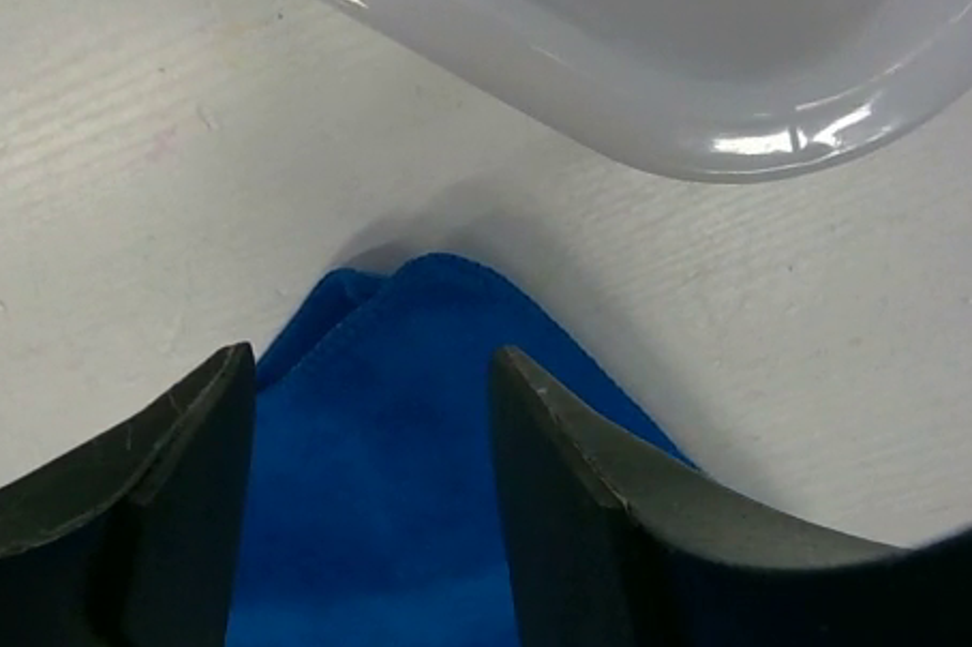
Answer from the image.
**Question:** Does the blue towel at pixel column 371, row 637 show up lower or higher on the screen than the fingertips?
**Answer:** Lower.

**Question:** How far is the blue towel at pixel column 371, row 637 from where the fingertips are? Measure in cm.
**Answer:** Approximately 14.9 cm.

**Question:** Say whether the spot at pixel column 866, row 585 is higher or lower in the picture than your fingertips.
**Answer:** Lower.

